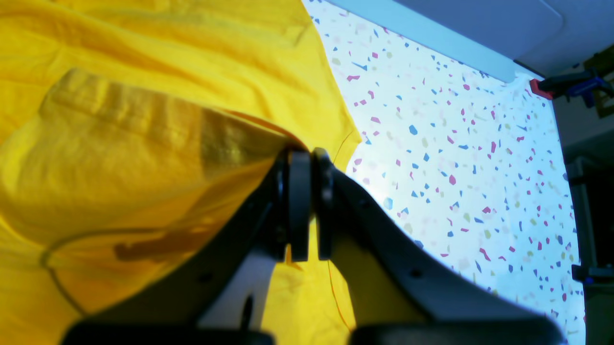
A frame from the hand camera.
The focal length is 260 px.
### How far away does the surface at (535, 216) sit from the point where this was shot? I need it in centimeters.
That's 38.3 centimeters.

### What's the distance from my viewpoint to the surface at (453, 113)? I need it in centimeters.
That's 38.7 centimeters.

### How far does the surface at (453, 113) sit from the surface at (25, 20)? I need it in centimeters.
Somewhere around 47.8 centimeters.

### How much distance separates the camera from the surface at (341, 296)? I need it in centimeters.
Close to 24.6 centimeters.

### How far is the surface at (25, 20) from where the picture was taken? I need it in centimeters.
Close to 20.4 centimeters.

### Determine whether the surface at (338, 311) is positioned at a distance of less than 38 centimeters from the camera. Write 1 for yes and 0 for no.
1

